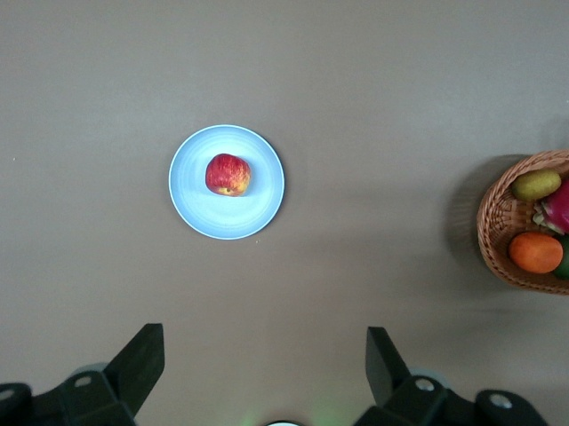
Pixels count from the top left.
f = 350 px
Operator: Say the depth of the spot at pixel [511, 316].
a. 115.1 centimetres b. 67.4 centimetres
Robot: b. 67.4 centimetres
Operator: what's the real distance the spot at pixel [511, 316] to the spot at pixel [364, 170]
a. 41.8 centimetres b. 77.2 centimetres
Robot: a. 41.8 centimetres
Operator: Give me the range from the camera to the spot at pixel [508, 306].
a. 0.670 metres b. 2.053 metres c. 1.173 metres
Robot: a. 0.670 metres
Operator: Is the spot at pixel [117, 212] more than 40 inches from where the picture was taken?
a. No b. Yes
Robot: a. No
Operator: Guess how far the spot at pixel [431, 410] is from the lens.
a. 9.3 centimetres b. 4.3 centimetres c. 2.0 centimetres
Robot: a. 9.3 centimetres
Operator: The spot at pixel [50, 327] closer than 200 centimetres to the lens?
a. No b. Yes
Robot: b. Yes
